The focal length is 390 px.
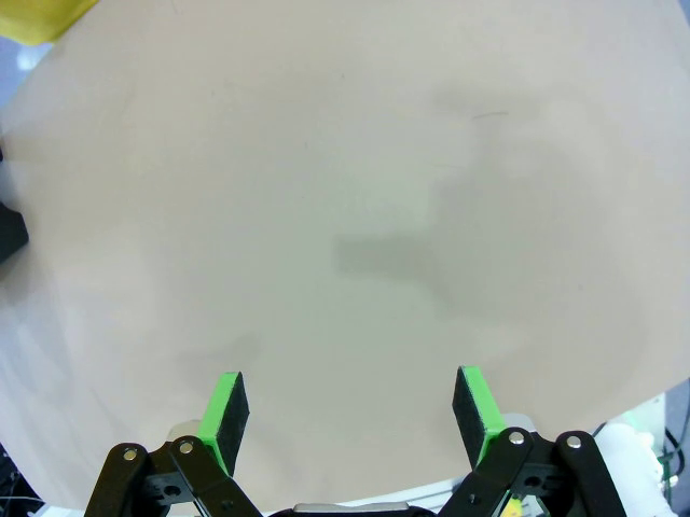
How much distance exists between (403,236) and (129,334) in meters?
0.292

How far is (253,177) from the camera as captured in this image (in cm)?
30.1

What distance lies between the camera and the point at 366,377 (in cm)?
32.7

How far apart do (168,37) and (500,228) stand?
32.6 centimetres

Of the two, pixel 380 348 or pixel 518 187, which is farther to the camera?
pixel 380 348

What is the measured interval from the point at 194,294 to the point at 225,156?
0.126 meters

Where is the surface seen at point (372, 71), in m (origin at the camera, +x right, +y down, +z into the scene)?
(0.021, -0.145, 0.267)

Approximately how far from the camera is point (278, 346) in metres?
0.333

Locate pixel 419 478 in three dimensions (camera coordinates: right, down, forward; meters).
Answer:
(0.075, 0.212, 0.347)

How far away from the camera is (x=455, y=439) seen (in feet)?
1.081

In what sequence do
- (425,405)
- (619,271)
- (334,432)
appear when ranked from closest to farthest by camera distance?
(619,271), (425,405), (334,432)

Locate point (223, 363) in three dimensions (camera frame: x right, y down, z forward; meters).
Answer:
(-0.114, 0.091, 0.348)

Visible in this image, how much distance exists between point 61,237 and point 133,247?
0.362 feet

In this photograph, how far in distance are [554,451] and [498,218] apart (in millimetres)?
221

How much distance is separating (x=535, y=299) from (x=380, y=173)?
0.520 feet

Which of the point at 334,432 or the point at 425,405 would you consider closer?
the point at 425,405

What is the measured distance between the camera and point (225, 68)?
28.3cm

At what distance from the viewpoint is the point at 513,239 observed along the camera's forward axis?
28.0 cm

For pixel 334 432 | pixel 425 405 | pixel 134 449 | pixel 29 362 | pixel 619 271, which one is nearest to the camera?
pixel 134 449

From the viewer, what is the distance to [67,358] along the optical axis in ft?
1.287

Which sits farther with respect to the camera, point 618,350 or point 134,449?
point 618,350

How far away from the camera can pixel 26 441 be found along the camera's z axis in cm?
47.6

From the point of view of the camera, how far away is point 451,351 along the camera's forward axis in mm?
309
